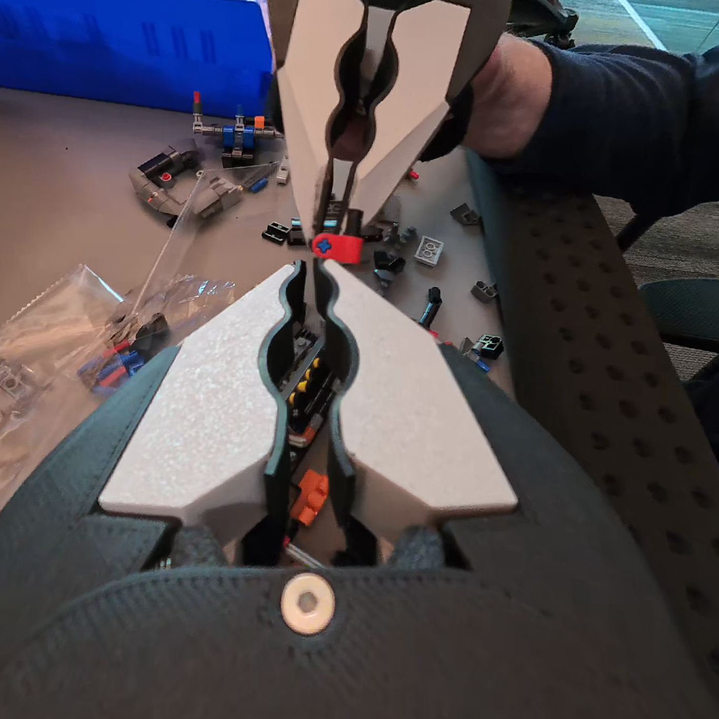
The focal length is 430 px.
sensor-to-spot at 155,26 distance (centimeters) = 28.5
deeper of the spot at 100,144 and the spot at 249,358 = spot at 100,144
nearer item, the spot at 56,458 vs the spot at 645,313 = spot at 56,458
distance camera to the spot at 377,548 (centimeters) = 21.6
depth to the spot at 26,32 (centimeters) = 28.7
